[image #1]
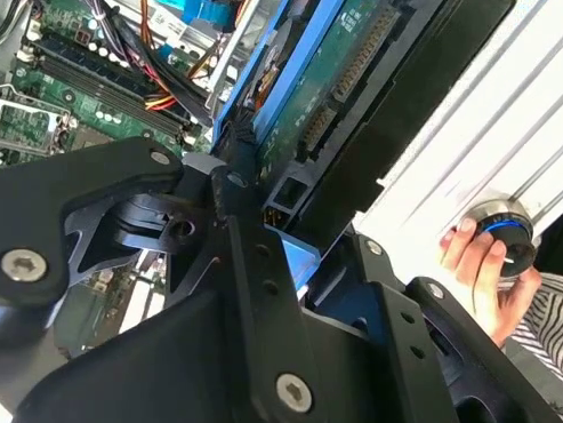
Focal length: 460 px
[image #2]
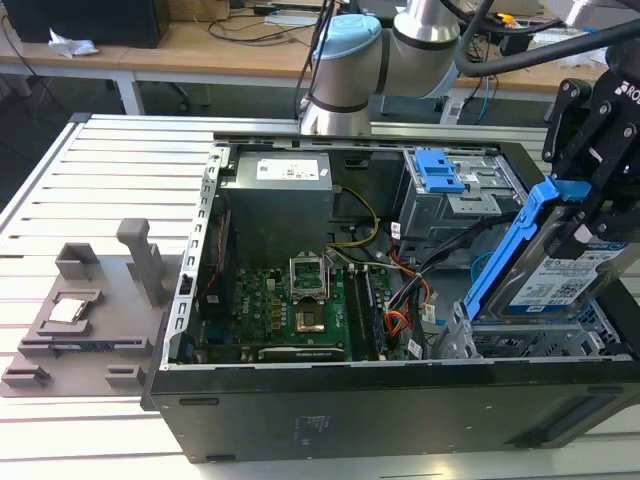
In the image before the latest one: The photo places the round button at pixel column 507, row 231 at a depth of 46 centimeters.
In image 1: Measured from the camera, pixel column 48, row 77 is 37 centimeters away.
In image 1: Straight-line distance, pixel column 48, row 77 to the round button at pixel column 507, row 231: 45 centimeters.
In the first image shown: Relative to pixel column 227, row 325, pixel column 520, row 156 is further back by 38 centimeters.
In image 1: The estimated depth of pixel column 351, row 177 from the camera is 11 centimeters.
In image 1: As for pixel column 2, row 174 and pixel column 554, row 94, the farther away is pixel column 554, row 94.
